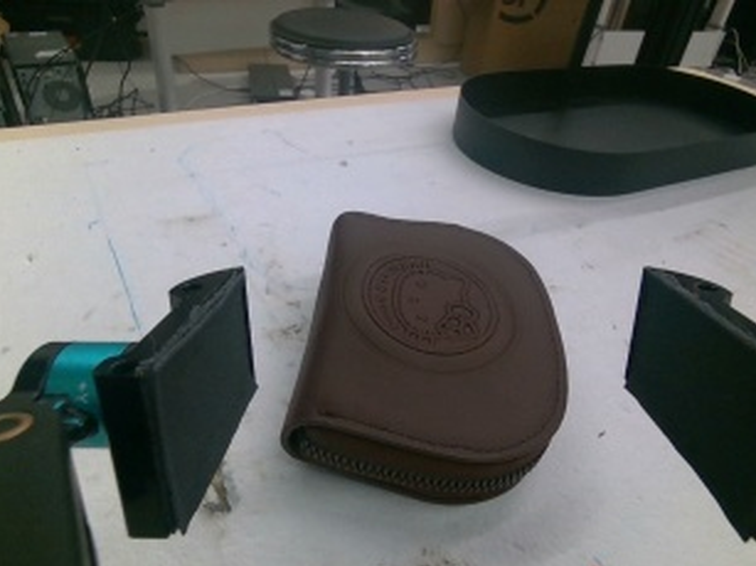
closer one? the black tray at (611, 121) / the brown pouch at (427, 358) brown pouch
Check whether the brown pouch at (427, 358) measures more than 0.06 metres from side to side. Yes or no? Yes.
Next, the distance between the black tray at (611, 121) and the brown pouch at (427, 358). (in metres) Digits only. 0.387
